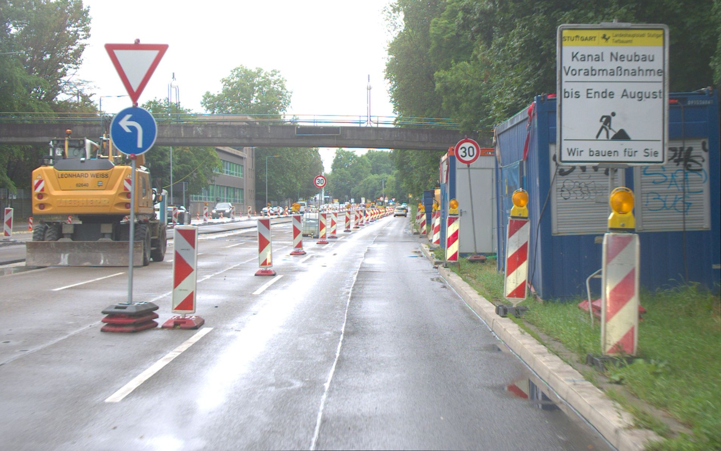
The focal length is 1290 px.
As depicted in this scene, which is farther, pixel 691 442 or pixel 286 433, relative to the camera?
pixel 286 433

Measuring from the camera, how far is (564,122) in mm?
17144

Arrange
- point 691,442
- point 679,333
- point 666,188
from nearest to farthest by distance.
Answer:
point 691,442
point 679,333
point 666,188

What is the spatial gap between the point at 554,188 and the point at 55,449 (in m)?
10.3

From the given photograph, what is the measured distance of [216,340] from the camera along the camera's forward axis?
14.5 meters

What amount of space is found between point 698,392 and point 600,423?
1003 mm

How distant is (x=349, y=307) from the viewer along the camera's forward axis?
1932 centimetres

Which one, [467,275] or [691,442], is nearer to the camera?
[691,442]

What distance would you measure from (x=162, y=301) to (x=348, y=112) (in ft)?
170

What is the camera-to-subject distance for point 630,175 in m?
17.2

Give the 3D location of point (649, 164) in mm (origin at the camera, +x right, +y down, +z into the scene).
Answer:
(3323, -642, 14677)

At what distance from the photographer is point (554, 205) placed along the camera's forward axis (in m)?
17.2

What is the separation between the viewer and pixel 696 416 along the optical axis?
27.2ft

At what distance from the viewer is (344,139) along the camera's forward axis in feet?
232

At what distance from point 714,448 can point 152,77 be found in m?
9.98

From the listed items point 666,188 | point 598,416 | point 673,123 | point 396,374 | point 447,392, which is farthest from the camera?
point 666,188

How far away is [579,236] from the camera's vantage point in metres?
17.2

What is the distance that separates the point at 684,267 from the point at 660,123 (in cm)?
316

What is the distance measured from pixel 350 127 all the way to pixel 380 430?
61756mm

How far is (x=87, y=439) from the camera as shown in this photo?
8389mm

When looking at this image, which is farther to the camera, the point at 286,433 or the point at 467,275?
the point at 467,275

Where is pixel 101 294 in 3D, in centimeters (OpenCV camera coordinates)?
(-418, 119, 2093)

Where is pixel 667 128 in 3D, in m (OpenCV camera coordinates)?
(3.53, -1.05, 14.66)
